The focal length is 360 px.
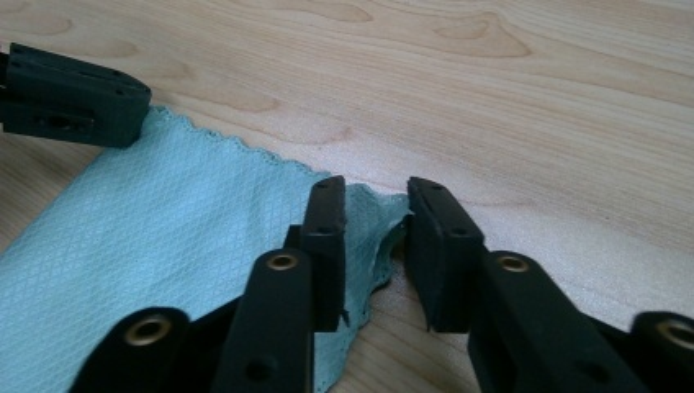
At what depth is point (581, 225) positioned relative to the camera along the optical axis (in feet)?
0.349

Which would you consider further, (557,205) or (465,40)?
(465,40)

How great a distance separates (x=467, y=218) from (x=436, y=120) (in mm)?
63

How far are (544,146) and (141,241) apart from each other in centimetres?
13.1

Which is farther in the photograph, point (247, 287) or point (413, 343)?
point (413, 343)

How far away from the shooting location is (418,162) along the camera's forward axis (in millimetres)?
123

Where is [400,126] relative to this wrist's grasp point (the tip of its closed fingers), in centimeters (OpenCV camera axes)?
(1.1, -3.2, 1.8)

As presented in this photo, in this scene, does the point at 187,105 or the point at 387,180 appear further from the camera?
the point at 187,105

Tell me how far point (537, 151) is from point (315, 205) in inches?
3.25

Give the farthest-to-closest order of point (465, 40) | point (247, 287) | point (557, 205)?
point (465, 40), point (557, 205), point (247, 287)

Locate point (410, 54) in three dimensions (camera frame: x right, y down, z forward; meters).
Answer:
(0.026, -0.058, 0.145)

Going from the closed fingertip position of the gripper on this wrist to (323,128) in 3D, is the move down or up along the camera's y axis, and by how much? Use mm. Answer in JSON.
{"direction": "up", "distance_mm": 32}

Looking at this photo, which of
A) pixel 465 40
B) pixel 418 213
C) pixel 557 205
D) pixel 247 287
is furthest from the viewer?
pixel 465 40

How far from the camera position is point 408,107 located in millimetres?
134

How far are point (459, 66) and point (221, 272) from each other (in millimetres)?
114

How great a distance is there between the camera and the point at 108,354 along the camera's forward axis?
52 millimetres

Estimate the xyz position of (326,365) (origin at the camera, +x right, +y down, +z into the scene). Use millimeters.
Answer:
(-5, 41, 85)

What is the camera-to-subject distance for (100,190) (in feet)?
0.381

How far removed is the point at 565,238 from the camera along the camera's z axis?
0.345 feet

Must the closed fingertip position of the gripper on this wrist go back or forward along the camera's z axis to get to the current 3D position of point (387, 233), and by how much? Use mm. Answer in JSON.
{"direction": "back", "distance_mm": 20}

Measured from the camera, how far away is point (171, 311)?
60mm

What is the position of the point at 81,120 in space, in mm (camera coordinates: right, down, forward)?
(-91, -26, 121)

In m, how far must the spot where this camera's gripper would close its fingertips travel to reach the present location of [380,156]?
0.025

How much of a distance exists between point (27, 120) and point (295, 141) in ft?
0.287

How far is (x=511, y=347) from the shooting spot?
5.6cm

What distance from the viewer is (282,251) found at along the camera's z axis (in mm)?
71

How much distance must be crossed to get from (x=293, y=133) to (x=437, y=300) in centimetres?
8.6
